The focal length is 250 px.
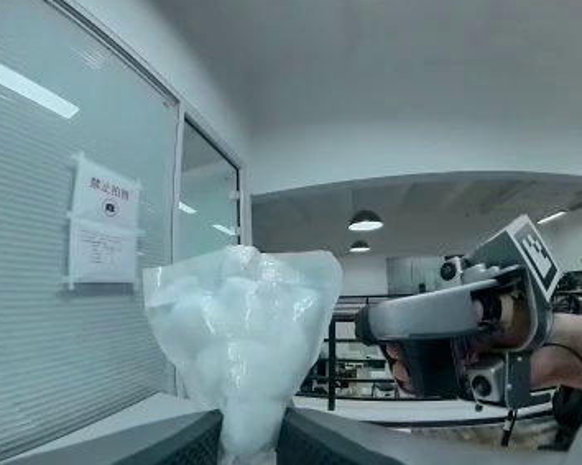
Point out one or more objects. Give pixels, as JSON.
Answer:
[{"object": "bag", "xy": [244, 329]}]

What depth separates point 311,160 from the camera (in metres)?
2.296

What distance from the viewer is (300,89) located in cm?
252.6

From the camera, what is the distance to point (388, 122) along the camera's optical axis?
220.9cm

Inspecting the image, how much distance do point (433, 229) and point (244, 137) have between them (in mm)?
5058

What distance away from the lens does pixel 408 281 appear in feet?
19.850

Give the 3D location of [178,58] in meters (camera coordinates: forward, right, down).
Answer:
(1.418, -0.686, -1.182)

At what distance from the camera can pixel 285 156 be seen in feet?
7.758

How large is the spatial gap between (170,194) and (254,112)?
175.0cm

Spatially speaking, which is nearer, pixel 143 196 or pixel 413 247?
pixel 143 196

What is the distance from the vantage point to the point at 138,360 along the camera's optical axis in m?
0.839

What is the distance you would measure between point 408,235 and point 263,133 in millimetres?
4540

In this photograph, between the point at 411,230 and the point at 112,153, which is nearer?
the point at 112,153

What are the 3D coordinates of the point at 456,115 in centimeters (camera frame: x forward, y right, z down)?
(207.8, 150.9, -110.4)

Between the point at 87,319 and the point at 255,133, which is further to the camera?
the point at 255,133

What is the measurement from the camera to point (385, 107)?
7.396 ft

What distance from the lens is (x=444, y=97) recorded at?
2.143 meters

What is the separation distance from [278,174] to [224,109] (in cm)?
74.8
